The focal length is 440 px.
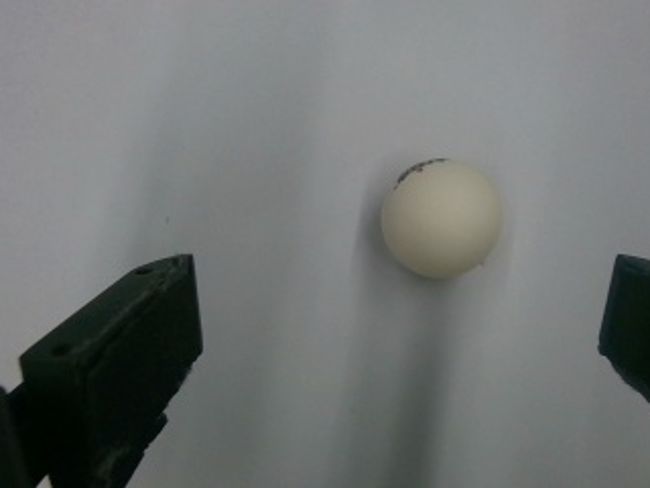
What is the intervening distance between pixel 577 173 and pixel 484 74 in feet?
0.176

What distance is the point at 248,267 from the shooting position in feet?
0.579

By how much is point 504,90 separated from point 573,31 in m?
0.037

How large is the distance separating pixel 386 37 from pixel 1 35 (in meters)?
0.176

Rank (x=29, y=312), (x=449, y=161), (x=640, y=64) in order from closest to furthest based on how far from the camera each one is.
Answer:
(x=449, y=161) → (x=640, y=64) → (x=29, y=312)

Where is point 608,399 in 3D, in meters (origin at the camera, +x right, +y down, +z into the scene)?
(0.101, 0.056, 0.148)

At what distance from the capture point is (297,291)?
0.172m

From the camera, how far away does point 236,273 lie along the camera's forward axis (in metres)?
0.177

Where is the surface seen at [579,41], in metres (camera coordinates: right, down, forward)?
(0.101, -0.081, 0.166)

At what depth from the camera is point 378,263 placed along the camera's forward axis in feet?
0.552

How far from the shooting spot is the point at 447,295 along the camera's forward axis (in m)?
0.162

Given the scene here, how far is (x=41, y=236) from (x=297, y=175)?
11.2 centimetres

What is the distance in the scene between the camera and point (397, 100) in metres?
0.175

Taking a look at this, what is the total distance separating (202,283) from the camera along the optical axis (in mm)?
179

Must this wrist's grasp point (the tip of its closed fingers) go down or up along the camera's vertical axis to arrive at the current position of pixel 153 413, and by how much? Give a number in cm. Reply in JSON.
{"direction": "down", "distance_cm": 2.2}

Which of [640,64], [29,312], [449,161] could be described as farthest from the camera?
[29,312]

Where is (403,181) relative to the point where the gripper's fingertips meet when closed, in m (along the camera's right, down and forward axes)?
(0.006, -0.026, 0.028)

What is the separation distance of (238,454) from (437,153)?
138 millimetres

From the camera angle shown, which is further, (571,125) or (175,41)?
(175,41)

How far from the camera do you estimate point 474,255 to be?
133 millimetres

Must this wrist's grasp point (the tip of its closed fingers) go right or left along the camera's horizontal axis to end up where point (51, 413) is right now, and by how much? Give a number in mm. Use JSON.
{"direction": "left", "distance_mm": 56}

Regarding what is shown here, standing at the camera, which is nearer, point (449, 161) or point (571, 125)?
point (449, 161)

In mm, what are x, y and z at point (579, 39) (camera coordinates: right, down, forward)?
(102, -81, 166)

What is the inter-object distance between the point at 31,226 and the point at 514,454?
0.698 feet

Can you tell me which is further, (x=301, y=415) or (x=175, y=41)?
(x=175, y=41)

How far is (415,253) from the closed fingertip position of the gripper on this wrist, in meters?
0.027

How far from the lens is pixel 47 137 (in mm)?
200
